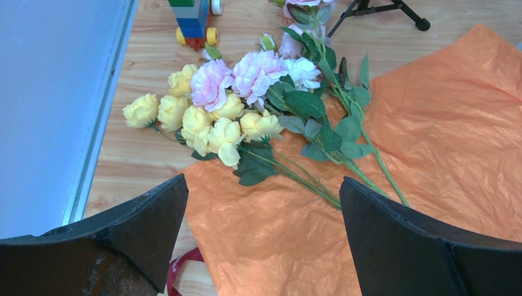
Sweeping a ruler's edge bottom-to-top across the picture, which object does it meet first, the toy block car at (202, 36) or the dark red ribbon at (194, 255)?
the dark red ribbon
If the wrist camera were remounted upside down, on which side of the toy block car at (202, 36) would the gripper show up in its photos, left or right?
left
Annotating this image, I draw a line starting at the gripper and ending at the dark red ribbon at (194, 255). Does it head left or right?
left
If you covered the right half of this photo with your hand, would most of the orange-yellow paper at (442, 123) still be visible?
no
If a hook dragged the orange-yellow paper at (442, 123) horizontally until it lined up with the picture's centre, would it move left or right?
left
